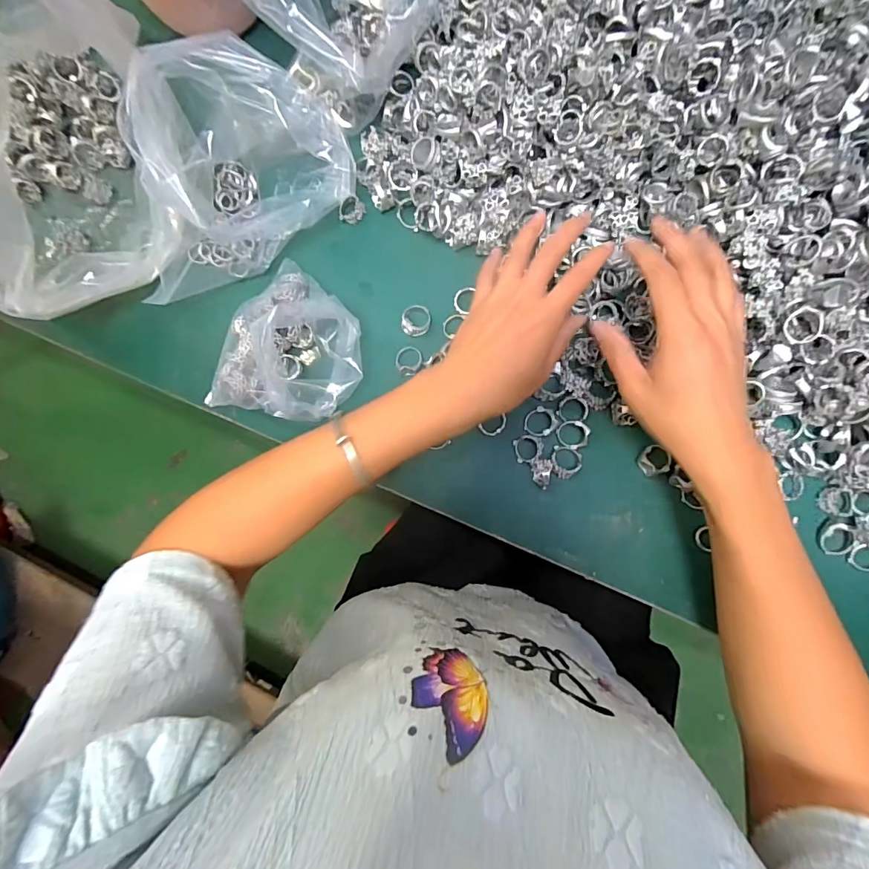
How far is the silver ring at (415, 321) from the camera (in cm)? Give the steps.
Edge pixels: (415, 304), (415, 337)
Actual span ≈ 2.8 cm
Apparent span = 337 - 304 = 33 px
Focal length ≈ 440 px
Depth = focal length * actual span / apparent span = 440 * 2.8 / 33 = 37.3 cm
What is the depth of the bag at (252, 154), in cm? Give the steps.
Edge pixels: (211, 34), (210, 290)
Actual span ≈ 20.1 cm
Apparent span = sqrt((211 - 210)^2 + (290 - 34)^2) = 256 px
Depth = focal length * actual span / apparent span = 440 * 20.1 / 256 = 34.5 cm
